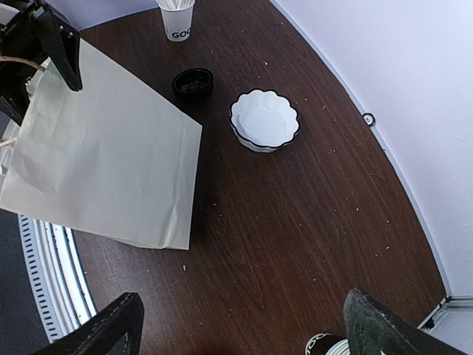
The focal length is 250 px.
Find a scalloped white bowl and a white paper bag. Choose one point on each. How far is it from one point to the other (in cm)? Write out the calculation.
Scalloped white bowl: pixel (263, 120), depth: about 51.4 cm
White paper bag: pixel (104, 164), depth: about 24.8 cm
Difference in the image plane: about 22.3 cm
Depth difference = 51.4 - 24.8 = 26.6 cm
Total distance = sqrt(difference in the image plane^2 + depth difference^2) = sqrt(22.3^2 + 26.6^2) = 34.7 cm
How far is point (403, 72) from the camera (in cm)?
45.1
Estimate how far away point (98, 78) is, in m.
0.236
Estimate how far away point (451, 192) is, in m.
0.422
